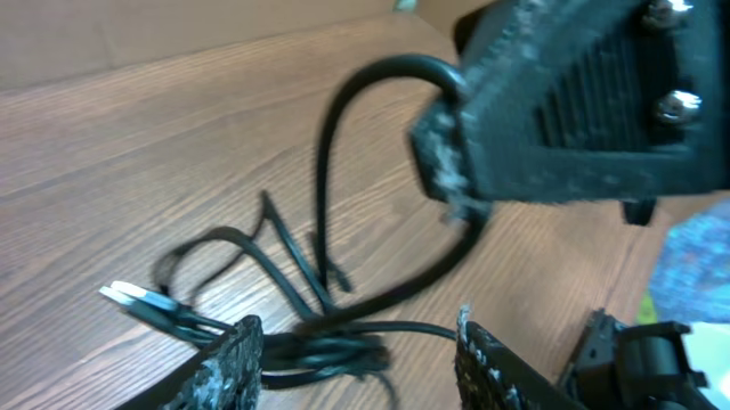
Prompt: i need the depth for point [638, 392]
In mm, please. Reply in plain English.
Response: From the viewpoint of this photo, point [638, 392] is 339 millimeters away.

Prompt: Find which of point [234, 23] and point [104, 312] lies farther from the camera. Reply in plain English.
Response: Of point [234, 23] and point [104, 312], the one farther from the camera is point [234, 23].

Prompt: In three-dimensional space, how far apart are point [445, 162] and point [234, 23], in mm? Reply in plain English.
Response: Between point [445, 162] and point [234, 23], the distance is 699 millimeters.

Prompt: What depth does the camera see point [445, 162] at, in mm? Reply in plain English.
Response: The depth at point [445, 162] is 63 millimeters.

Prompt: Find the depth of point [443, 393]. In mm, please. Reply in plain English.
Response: Point [443, 393] is at a depth of 420 millimeters.

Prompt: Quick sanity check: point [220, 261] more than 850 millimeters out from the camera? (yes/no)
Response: no

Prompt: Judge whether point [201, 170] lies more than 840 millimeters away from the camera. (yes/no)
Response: no

